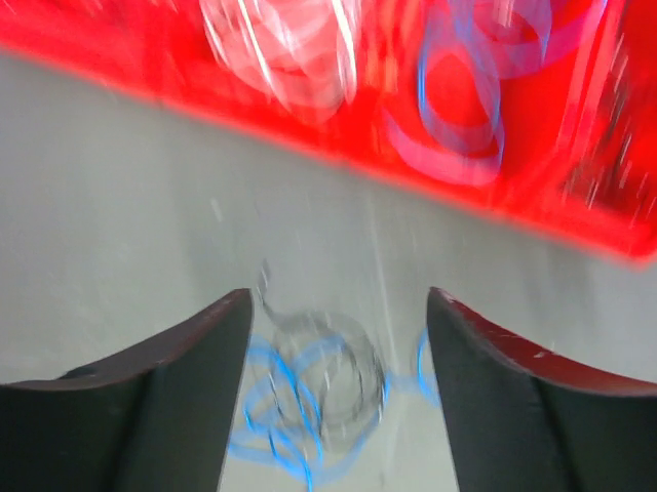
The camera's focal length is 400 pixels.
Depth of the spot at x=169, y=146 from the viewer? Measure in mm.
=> 272 millimeters.
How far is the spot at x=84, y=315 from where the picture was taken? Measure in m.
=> 0.262 meters.
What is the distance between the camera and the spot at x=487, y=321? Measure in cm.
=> 10.6 centimeters.
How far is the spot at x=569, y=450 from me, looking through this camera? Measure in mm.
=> 58 millimeters.
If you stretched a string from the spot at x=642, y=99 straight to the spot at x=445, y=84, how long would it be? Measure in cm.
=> 17.4 centimeters.
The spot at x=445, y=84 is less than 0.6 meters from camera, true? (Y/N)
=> Y.
